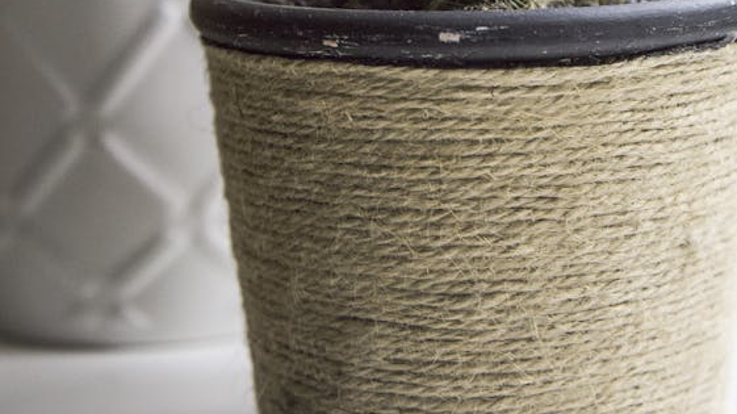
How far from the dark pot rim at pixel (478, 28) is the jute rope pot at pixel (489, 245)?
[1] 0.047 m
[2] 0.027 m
1
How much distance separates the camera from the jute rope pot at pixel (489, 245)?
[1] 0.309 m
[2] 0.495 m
2
